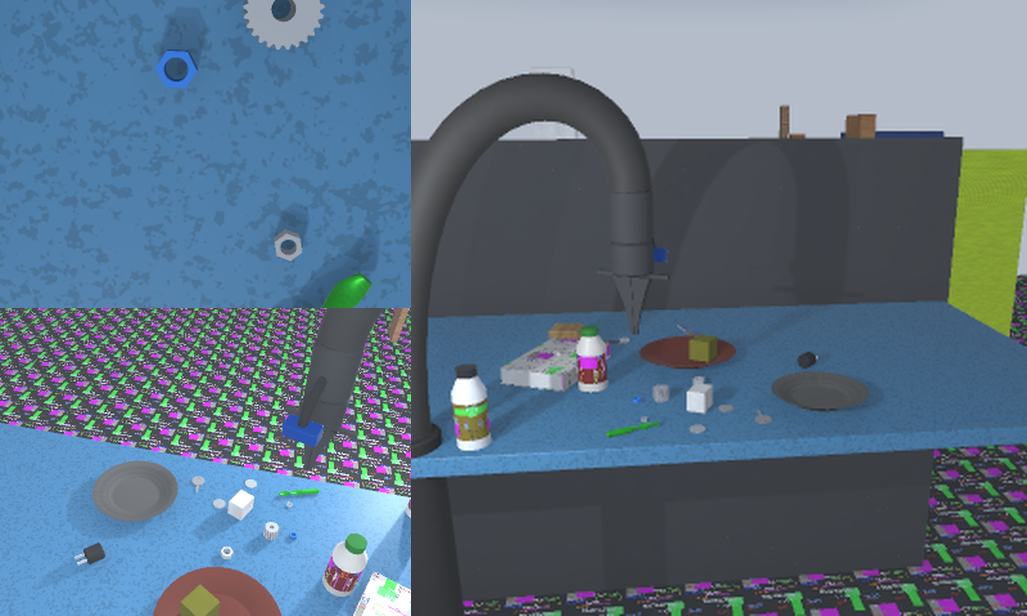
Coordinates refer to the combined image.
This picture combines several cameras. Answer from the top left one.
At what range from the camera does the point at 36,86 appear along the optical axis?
24.4 cm

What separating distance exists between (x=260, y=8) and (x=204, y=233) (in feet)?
0.296

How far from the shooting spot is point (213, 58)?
0.239m

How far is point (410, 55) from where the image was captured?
0.773 feet

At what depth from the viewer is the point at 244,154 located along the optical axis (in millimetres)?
247

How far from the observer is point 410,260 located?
254mm

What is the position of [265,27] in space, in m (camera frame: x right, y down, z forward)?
(0.019, -0.041, 0.214)

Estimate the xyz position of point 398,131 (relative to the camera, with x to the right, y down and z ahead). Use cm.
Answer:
(7.0, -0.8, 24.2)

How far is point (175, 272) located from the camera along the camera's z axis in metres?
0.259

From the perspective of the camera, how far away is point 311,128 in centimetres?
24.4

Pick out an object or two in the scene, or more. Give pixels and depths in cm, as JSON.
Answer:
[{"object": "gear", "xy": [300, 15], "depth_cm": 21.2}, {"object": "nut", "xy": [168, 78], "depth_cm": 23.5}]

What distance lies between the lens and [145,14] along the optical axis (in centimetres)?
23.6
